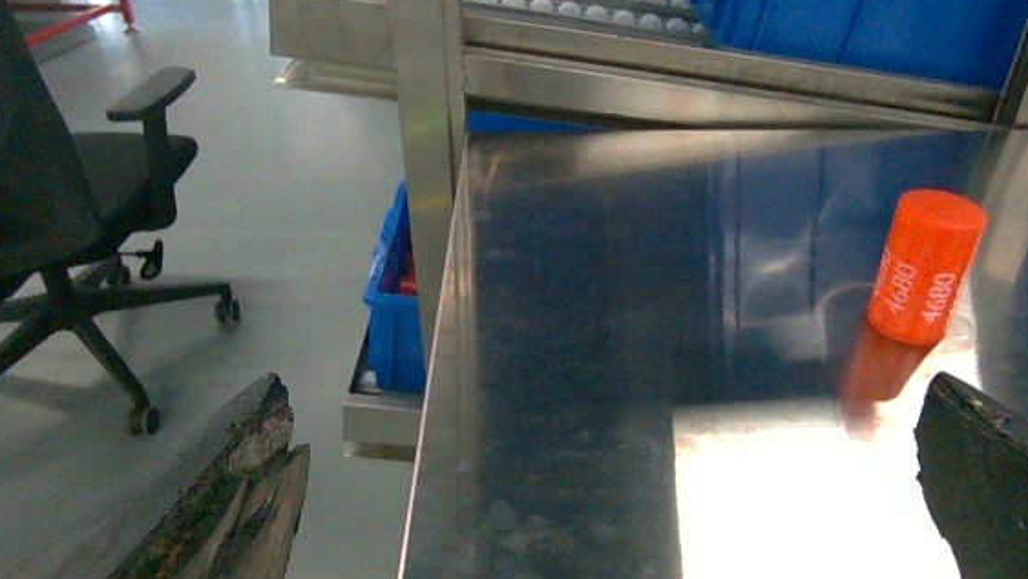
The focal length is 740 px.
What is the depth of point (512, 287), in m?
0.50
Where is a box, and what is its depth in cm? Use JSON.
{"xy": [393, 327], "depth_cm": 98.9}
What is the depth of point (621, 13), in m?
0.98
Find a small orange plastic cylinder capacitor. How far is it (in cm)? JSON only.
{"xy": [937, 231], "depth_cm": 40.5}
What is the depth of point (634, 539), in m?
0.33
